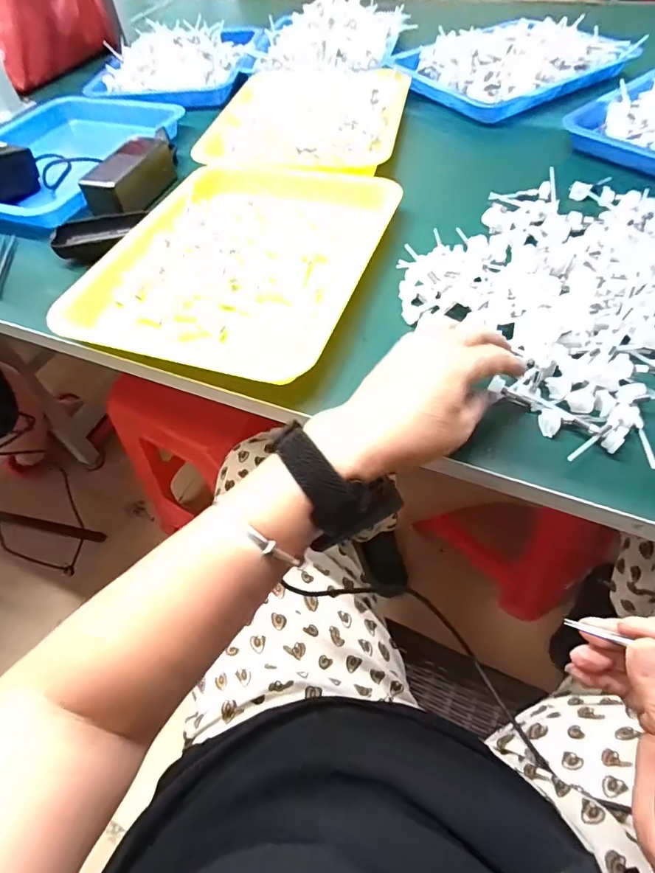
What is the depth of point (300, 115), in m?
0.645
